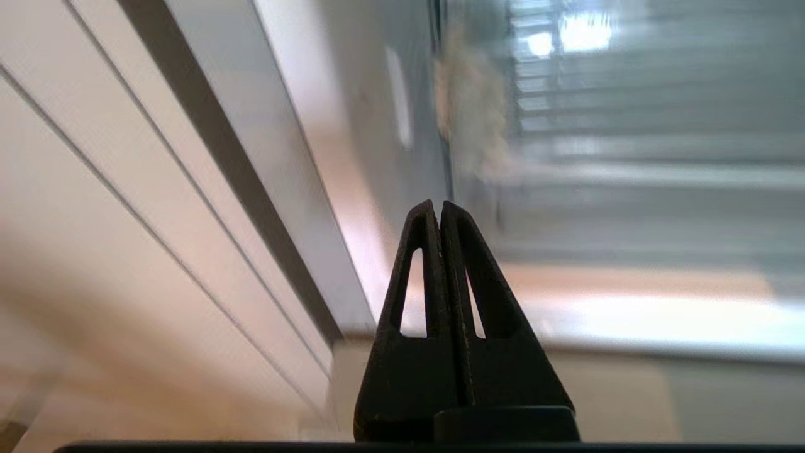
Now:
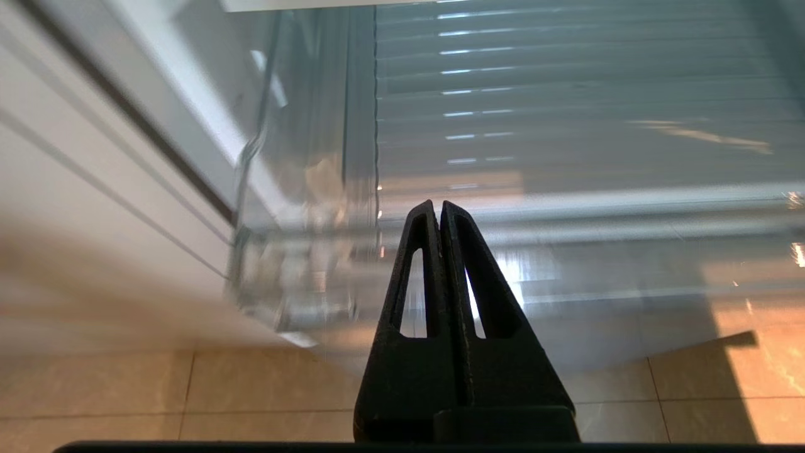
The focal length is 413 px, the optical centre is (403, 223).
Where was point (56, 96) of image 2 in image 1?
[128, 95]
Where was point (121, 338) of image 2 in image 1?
[152, 424]
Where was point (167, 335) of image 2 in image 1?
[200, 430]
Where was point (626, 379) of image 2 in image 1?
out of view
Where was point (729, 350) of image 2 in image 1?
out of view
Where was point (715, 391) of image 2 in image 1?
out of view
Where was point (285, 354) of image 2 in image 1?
out of view
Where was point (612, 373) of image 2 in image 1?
out of view
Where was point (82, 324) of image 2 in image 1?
[115, 402]
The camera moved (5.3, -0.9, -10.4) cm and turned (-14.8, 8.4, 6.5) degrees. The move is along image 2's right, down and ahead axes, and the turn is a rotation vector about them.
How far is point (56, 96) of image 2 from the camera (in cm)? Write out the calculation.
In image 1: (128, 95)
Lens distortion: small
Corrected for the turn = (128, 95) rotated by (14.8, -8.4, -6.5) degrees = (-38, -16)
Disparity in y = -16 - 96 = -112 px
Pixels from centre = -16 - 223 = -239 px
Depth = (focal length * move down - pixels from centre * move ahead) / disparity = (413 * (-0.9) - (-239) * (-10.4)) / (-112) = (-371.7 - 2485.6) / (-112) = -2857.3 / (-112) = 25.5 cm
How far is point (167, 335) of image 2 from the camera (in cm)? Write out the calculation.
In image 1: (200, 430)
Lens distortion: small
Corrected for the turn = (200, 430) rotated by (14.8, -8.4, -6.5) degrees = (163, 344)
Disparity in y = 344 - 335 = 9 px, too small to triangulate
Depth by eye: about 92.0 cm
